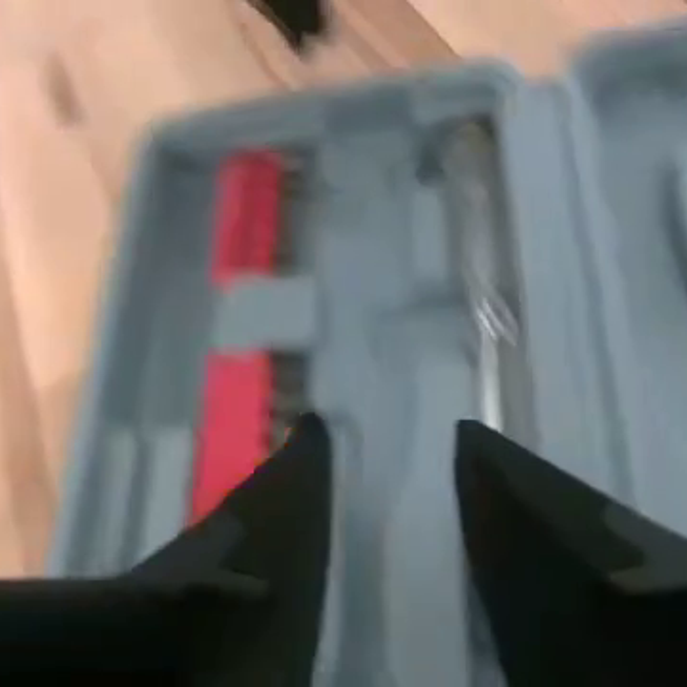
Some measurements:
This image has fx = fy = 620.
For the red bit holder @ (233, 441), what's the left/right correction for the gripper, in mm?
Something like 38 mm left.
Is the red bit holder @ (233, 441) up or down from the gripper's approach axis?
Move the gripper down.
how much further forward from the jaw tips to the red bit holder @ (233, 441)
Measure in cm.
Approx. 4.1 cm.
